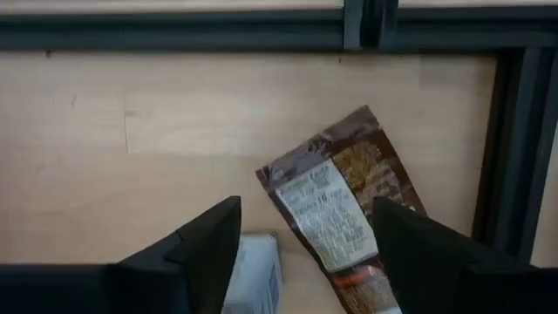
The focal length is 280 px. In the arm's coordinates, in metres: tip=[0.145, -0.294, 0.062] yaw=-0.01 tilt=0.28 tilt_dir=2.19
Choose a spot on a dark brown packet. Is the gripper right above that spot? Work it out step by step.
Dark brown packet: pixel (342, 208)
Going straight down, the gripper lands at: (315, 174)
Error right in the picture ≈ 0.017 m
Error up in the picture ≈ -0.021 m
Picture right, in the arm's axes = (cos(yaw), sin(yaw)) = (cos(-0.01), sin(-0.01)) = (1.000, -0.010)
Picture up, in the arm's axes = (-sin(yaw), cos(yaw)) = (0.010, 1.000)
Move = error right * picture right + error up * picture up = 0.017 * (1.000, -0.010) + (-0.021) * (0.010, 1.000) = (0.017, -0.021) m
Target = tip + move = (0.145, -0.294) + (0.017, -0.021) = (0.162, -0.315) m
Distance to move = sqrt(0.017^2 + (-0.021)^2) = 0.027 m
Lined up (within 0.02 m)? 0.027 >= 0.02, so no
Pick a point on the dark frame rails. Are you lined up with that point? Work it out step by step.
Dark frame rails: pixel (262, 27)
Going straight down, the gripper lands at: (315, 174)
Error right in the picture ≈ -0.029 m
Error up in the picture ≈ 0.084 m
Picture right, in the arm's axes = (cos(yaw), sin(yaw)) = (cos(-0.01), sin(-0.01)) = (1.000, -0.010)
Picture up, in the arm's axes = (-sin(yaw), cos(yaw)) = (0.010, 1.000)
Move = error right * picture right + error up * picture up = -0.029 * (1.000, -0.010) + 0.084 * (0.010, 1.000) = (-0.028, 0.084) m
Target = tip + move = (0.145, -0.294) + (-0.028, 0.084) = (0.117, -0.210) m
Distance to move = sqrt((-0.028)^2 + 0.084^2) = 0.089 m
Lined up (within 0.02 m)? 0.089 >= 0.02, so no
